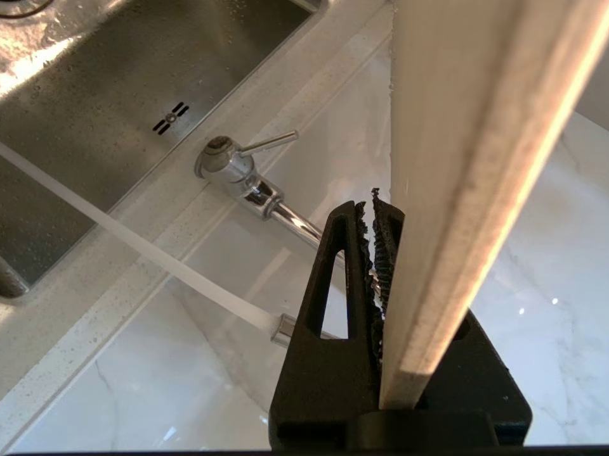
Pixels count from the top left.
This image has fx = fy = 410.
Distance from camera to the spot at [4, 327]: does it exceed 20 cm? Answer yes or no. yes
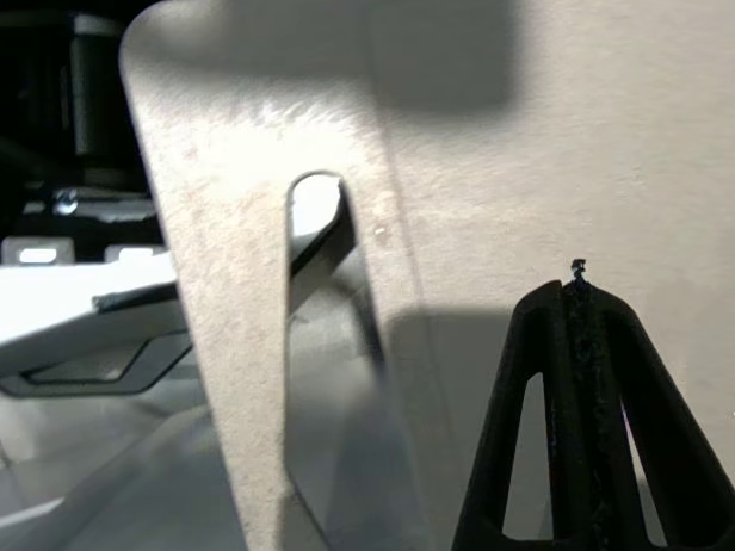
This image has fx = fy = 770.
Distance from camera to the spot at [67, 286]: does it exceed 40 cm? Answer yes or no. yes
